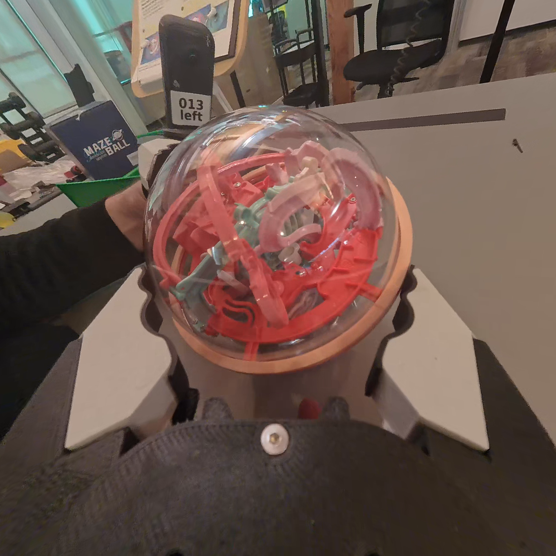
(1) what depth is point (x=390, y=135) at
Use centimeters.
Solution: 43.1cm.
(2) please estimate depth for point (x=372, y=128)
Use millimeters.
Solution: 471mm.
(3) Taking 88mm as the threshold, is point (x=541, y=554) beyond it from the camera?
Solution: No.
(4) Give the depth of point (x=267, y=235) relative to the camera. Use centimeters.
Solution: 10.5cm.
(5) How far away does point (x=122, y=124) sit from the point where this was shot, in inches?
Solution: 26.0in.
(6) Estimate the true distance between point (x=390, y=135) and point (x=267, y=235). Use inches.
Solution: 18.1in.
